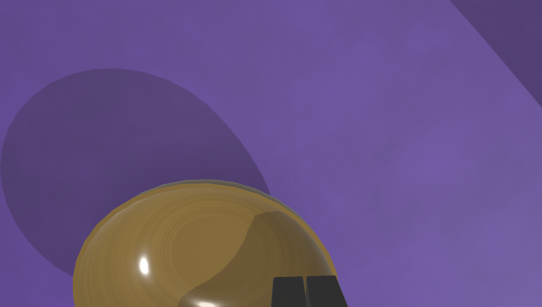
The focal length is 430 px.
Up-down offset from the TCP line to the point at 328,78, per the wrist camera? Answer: up 18 millimetres
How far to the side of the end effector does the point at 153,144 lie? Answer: left 84 millimetres
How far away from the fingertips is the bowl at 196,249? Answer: 227 millimetres
